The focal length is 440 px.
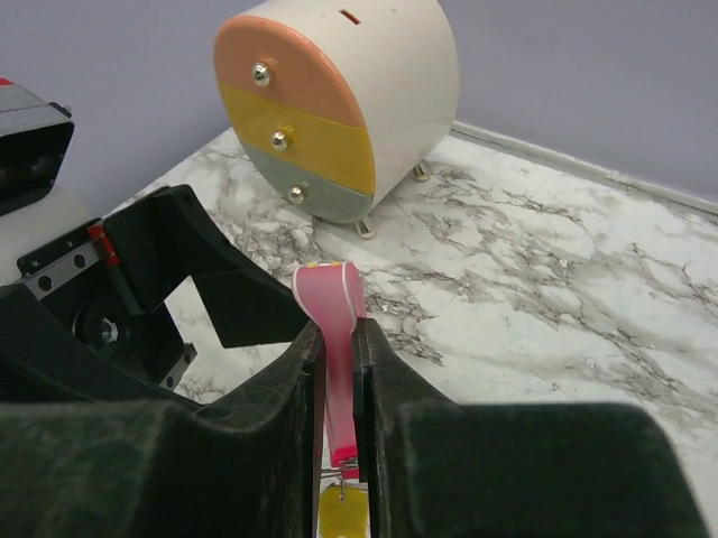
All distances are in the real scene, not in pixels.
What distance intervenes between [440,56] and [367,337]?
0.429 meters

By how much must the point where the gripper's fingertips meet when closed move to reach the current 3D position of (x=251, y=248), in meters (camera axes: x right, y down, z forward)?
(-0.135, -0.048, 0.426)

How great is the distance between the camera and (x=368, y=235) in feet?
1.799

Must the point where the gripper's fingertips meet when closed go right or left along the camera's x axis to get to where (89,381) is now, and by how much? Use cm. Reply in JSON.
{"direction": "left", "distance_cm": 8.4}

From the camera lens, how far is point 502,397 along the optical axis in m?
0.404

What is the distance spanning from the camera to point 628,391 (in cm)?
39.1

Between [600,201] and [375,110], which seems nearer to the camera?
[375,110]

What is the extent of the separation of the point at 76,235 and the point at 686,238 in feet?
1.868

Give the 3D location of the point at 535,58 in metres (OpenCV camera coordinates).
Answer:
(0.219, -0.267, 0.549)

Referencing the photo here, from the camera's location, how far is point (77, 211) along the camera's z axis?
0.656 ft

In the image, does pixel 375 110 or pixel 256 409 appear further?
pixel 375 110

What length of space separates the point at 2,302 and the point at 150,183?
2.229 feet

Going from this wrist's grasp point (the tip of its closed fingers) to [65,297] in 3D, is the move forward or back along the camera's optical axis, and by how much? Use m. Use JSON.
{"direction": "forward", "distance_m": 0.039}

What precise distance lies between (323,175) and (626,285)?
343 mm

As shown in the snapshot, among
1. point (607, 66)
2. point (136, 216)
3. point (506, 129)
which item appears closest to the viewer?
point (136, 216)

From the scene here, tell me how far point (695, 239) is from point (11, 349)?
1.950ft

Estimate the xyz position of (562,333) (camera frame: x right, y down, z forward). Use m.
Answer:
(0.200, 0.062, 0.435)

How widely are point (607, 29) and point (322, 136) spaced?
336mm

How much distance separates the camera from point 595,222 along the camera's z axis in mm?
519

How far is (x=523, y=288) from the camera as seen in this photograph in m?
0.476

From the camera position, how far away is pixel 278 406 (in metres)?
0.076

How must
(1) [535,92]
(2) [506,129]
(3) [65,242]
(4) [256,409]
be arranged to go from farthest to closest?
(2) [506,129] > (1) [535,92] > (3) [65,242] > (4) [256,409]

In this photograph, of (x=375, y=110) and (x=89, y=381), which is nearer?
(x=89, y=381)

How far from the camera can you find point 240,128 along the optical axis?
537 millimetres

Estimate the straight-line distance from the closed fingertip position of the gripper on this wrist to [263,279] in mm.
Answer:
107

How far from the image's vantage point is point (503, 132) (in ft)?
2.148

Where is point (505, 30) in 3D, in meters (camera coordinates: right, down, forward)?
(0.181, -0.302, 0.550)
